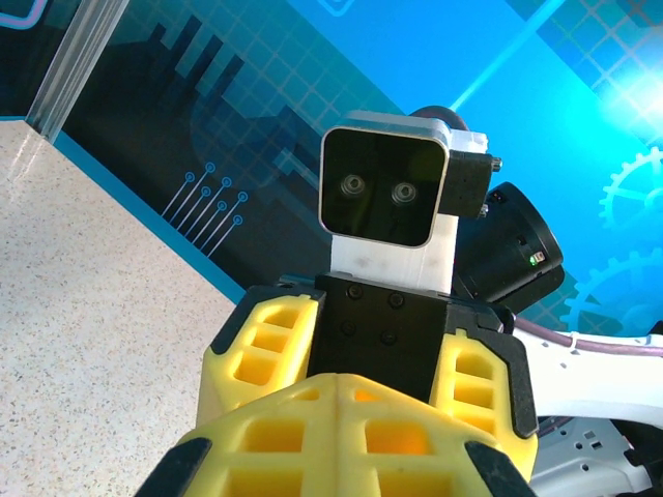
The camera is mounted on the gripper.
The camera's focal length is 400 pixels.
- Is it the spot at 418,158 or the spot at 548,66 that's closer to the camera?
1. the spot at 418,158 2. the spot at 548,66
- 1.
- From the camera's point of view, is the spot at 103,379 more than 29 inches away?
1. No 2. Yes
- 1.
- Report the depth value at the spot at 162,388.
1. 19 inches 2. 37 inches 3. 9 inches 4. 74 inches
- 1.
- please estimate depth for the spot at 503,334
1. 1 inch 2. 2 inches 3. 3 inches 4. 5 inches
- 4.
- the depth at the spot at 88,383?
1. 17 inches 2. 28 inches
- 1.
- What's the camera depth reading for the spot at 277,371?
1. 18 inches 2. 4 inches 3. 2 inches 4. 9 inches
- 2.
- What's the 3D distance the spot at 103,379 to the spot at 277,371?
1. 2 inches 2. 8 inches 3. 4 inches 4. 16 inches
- 4.
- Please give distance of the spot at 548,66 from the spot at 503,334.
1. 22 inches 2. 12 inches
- 1.
